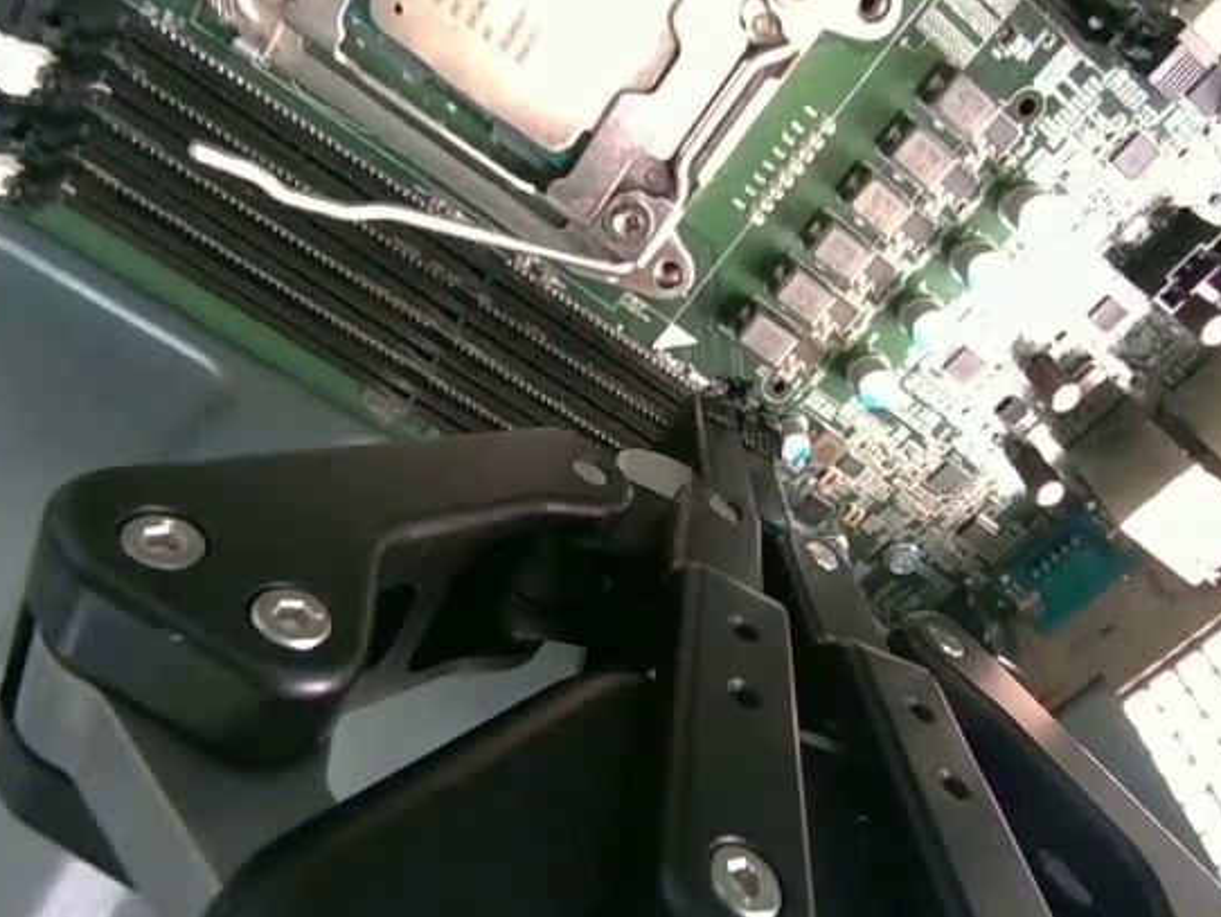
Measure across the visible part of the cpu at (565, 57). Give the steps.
Real size ≈ 4.1 cm
Edge pixels: (415, 57), (670, 57)
Size in the image = 670 - 415 = 255 px
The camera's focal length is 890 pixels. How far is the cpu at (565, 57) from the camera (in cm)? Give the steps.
Distance = focal length * real size / size in the image = 890 * 4.1 / 255 = 14.3 cm
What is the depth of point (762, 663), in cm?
9.0
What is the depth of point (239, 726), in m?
0.068
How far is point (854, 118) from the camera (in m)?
0.153
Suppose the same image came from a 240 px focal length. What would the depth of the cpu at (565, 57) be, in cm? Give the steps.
Distance = focal length * real size / size in the image = 240 * 4.1 / 255 = 3.9 cm
